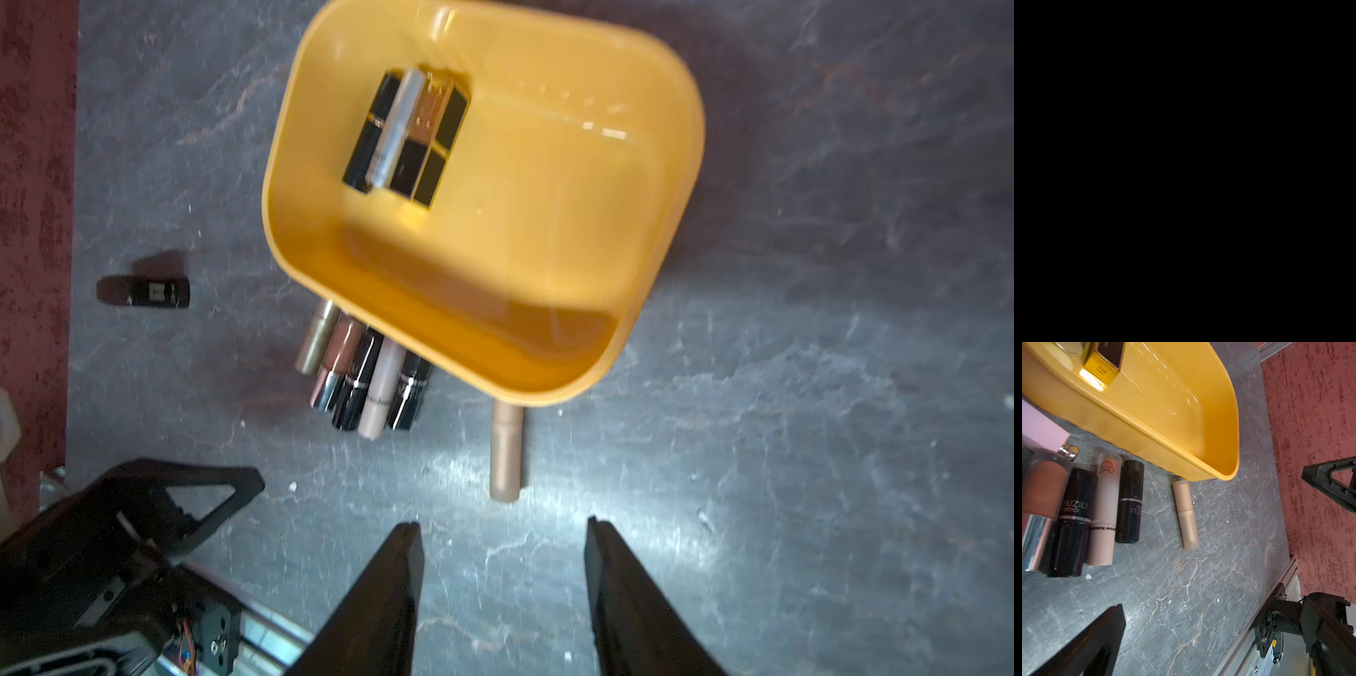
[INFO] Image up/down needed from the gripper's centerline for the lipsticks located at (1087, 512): Up
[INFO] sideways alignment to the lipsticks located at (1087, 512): Left by 9.8 centimetres
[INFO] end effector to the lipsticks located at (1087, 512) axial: 6.6 centimetres
